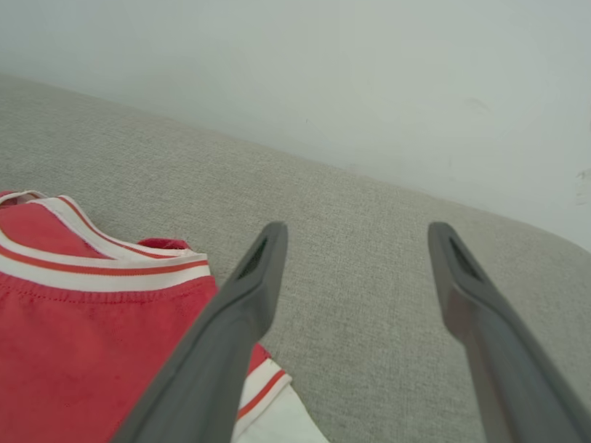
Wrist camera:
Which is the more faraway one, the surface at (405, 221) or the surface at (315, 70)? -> The surface at (315, 70)
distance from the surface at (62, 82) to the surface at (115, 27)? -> Approximately 17.4 centimeters
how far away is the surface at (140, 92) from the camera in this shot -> Approximately 62.8 centimeters
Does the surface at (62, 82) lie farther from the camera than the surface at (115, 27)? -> Yes
